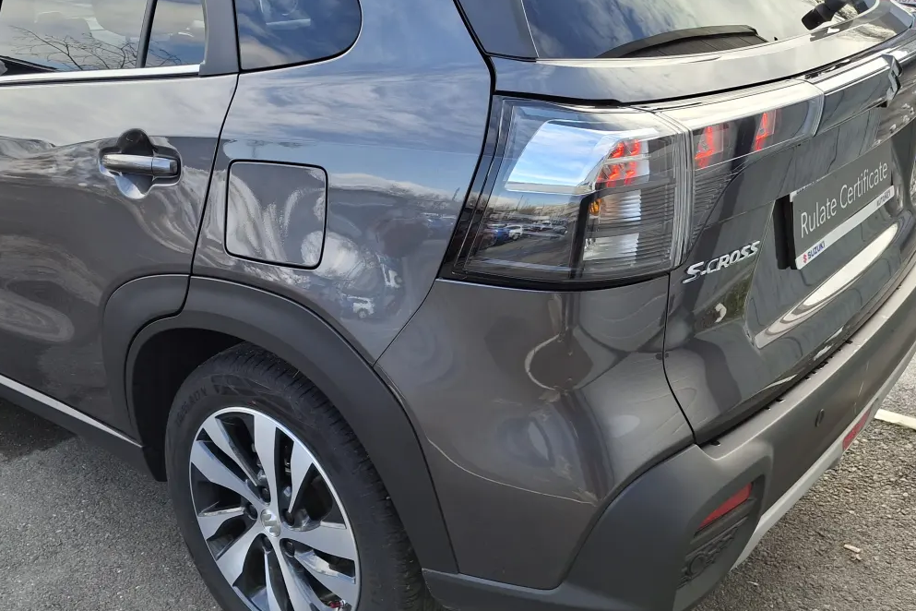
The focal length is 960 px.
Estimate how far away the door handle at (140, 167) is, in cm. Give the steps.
Edges: (100, 163), (180, 167)
True size ≈ 14.8 cm
Size in the image = sqrt((180 - 100)^2 + (167 - 163)^2) = 80 px
Depth = focal length * true size / size in the image = 960 * 14.8 / 80 = 177.6 cm
